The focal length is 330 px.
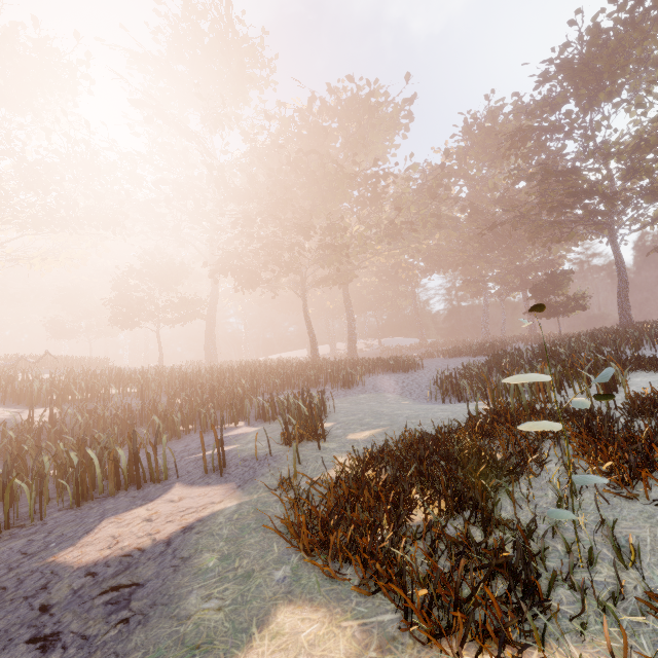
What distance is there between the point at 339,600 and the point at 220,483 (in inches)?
165

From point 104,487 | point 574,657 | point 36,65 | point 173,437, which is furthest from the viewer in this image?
point 36,65

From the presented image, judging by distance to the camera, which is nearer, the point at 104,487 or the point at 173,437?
the point at 104,487

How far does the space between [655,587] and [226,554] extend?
4.13 meters

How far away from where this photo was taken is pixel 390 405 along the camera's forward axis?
572 inches

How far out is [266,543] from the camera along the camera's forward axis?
13.3ft

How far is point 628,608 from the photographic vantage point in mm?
2539

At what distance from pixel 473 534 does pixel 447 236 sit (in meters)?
51.9

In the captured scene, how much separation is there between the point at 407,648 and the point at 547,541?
1.96 m

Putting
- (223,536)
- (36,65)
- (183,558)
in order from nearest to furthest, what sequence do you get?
(183,558)
(223,536)
(36,65)

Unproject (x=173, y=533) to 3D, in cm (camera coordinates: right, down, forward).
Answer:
(-222, 291, 469)

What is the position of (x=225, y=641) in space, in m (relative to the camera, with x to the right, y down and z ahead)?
(-0.84, 2.55, 2.69)

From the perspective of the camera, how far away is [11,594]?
377cm

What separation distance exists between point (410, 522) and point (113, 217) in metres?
32.3

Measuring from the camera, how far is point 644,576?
2.77m

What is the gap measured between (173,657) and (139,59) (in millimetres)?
47730

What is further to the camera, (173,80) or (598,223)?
(173,80)

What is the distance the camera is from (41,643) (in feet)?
9.70

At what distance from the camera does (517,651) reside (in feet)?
6.98

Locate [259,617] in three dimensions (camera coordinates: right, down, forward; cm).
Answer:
(-61, 253, 289)

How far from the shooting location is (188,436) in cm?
1212

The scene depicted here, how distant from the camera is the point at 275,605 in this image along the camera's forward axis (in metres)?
3.01

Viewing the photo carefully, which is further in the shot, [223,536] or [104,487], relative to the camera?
[104,487]
